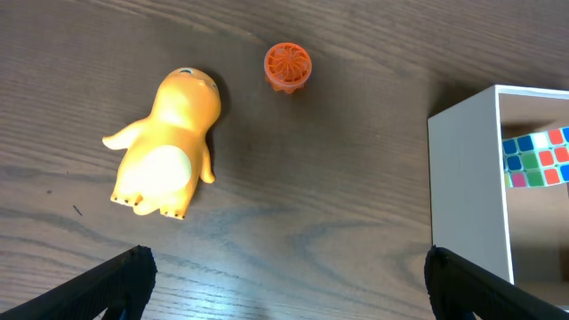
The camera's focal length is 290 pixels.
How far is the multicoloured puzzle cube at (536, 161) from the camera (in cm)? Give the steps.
Physical size ≈ 5.5 cm
Edges: (535, 133), (538, 186)
Size in pixels = √((538 − 535)² + (186 − 133)²) = 53 px
Depth = focal length × physical size / size in pixels = 290 × 5.5 / 53 = 30.1 cm
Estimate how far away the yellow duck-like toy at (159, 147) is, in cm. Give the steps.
Physical size ≈ 11.4 cm
Edges: (154, 210), (165, 79)
Size in pixels = √((165 − 154)² + (210 − 79)²) = 131 px
Depth = focal length × physical size / size in pixels = 290 × 11.4 / 131 = 25.2 cm
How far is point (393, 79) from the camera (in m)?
0.350
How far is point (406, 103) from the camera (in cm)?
34.8
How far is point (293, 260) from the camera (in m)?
0.302
